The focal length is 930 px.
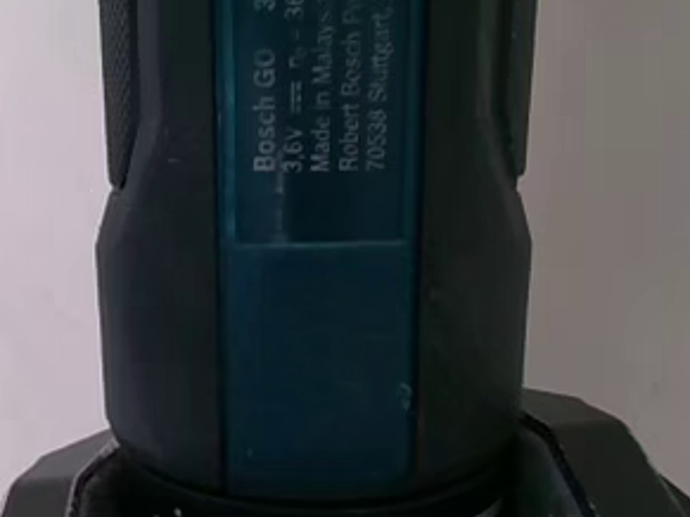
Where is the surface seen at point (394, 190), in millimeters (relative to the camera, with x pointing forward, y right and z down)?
(68, 3, -5)

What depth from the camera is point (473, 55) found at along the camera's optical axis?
0.07m

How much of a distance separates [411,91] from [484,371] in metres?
0.02

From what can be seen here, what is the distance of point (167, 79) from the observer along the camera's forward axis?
0.07m

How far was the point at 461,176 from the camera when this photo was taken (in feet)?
0.23

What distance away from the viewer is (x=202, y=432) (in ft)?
0.23

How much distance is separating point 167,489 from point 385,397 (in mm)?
20

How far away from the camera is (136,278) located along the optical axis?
72 mm

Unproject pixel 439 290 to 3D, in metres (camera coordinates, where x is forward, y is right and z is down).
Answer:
(0.071, 0.007, 0.003)

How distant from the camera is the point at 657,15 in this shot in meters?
0.11

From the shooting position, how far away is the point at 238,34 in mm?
66

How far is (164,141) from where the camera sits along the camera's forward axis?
2.71 inches

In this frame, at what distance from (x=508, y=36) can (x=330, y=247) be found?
2.0cm

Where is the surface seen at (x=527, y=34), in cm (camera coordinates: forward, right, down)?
(7.4, 1.3, -1.6)

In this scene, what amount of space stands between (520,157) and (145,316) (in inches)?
1.24

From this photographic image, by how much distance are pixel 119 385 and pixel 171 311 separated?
1.1 centimetres

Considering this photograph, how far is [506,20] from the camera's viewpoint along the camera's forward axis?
0.07 metres
